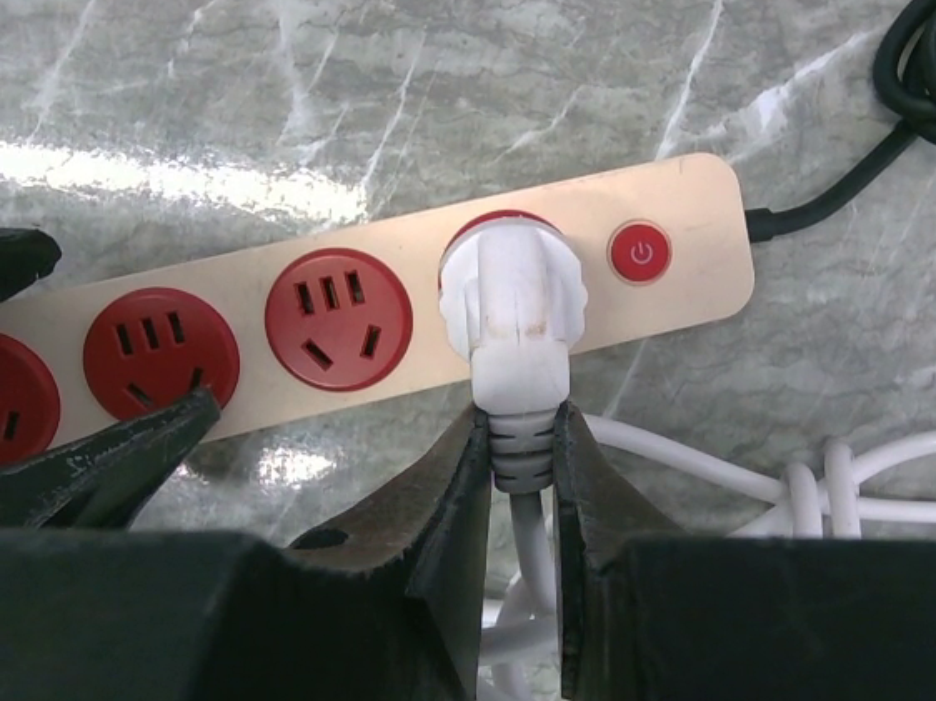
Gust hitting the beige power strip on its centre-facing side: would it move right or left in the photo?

right

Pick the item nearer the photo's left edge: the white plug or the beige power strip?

the white plug

